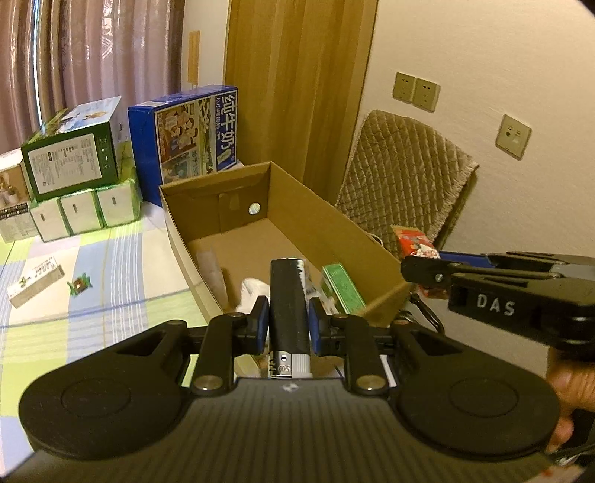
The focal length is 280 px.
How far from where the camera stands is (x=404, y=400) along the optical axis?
0.167ft

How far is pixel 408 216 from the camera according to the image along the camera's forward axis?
2.523 feet

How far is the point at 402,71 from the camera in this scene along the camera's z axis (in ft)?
2.35

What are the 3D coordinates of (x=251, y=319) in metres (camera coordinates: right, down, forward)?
(-0.017, 0.036, 0.115)

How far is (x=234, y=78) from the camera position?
2.168 ft

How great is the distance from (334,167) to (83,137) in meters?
0.88

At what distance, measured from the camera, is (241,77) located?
0.67 metres

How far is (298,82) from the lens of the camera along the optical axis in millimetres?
759

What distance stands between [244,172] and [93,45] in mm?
1276

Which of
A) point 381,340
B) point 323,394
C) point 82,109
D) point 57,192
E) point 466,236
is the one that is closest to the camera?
point 323,394

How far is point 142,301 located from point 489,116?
0.86 meters

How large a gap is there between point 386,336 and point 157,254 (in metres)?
0.47

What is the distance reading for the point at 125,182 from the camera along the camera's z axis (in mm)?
476

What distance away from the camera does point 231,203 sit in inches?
19.90

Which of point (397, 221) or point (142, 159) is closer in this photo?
point (142, 159)

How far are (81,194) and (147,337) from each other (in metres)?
0.52

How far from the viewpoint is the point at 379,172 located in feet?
2.77

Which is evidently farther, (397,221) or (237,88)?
(397,221)

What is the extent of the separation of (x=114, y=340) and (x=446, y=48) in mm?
995

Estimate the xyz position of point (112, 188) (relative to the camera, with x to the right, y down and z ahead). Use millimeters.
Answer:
(-349, -92, 460)

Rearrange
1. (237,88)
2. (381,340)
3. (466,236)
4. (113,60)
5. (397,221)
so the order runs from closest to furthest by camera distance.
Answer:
1. (381,340)
2. (237,88)
3. (466,236)
4. (397,221)
5. (113,60)

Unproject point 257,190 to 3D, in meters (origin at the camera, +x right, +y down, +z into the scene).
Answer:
(-0.064, -0.086, 0.526)
